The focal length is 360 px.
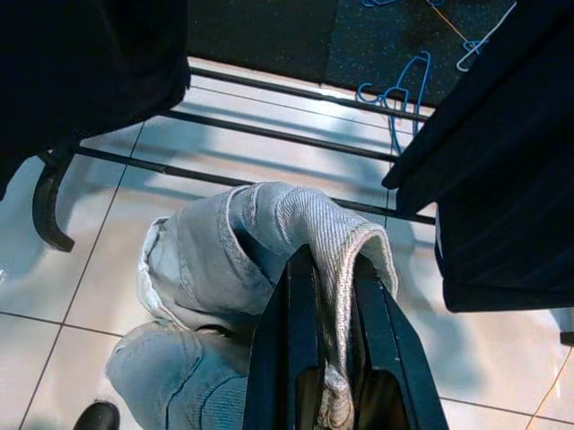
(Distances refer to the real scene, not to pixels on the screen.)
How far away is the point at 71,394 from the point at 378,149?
751 millimetres

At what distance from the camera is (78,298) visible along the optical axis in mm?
654

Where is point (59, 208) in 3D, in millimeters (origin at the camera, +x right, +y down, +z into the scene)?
(-442, -3, 698)

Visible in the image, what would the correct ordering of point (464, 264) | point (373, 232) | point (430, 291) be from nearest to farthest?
1. point (373, 232)
2. point (464, 264)
3. point (430, 291)

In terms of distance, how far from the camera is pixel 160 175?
0.755m

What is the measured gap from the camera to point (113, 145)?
29.94 inches

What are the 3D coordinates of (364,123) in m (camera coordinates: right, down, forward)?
(0.176, -0.199, 0.835)

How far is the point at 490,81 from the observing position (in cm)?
37.7

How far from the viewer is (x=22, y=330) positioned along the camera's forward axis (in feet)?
2.060

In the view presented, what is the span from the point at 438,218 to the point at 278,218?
496mm

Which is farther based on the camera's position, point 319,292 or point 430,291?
point 430,291

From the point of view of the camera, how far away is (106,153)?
68.4 centimetres

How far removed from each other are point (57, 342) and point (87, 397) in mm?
108

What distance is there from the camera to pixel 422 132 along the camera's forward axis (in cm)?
48.0

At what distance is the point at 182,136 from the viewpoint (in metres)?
0.793

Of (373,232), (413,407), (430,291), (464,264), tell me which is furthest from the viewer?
(430,291)

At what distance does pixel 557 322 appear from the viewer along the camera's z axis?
0.760 m

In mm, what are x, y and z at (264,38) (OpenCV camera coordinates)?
(-58, -417, 882)

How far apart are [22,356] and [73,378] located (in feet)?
0.319

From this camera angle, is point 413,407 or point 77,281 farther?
point 77,281

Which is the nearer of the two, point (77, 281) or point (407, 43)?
point (77, 281)

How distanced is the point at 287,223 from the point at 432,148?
424 mm

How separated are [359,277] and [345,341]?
1.5cm
